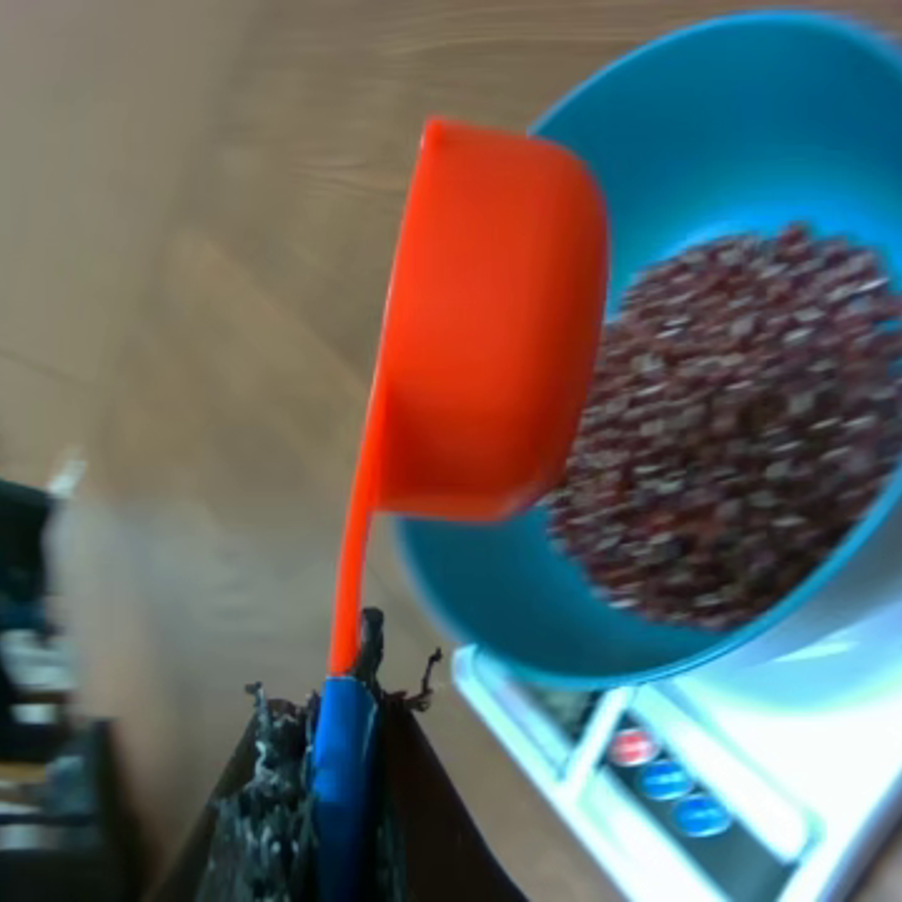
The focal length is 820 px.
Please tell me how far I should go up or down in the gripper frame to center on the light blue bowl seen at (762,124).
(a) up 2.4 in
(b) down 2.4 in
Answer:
(a) up 2.4 in
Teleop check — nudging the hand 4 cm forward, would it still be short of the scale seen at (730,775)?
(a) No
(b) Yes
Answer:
(b) Yes
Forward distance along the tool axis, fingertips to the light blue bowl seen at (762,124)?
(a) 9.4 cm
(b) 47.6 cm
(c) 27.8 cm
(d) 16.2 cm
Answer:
(d) 16.2 cm
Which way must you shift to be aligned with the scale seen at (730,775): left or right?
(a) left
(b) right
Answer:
(b) right
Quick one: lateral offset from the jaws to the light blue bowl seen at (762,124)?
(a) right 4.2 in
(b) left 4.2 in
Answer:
(a) right 4.2 in
